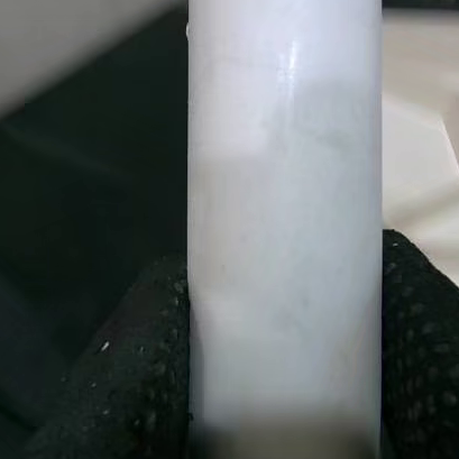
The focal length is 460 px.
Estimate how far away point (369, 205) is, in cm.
7.4
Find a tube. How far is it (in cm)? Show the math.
Location: (286, 211)
Opposite edges: (189, 228), (381, 228)
Size in pixels = 381 - 189 = 192 px
Physical size ~ 3.2 cm
Depth = focal length * physical size / size in pixels = 460 * 3.2 / 192 = 7.7 cm
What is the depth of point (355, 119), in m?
0.073
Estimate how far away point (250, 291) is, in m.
0.071
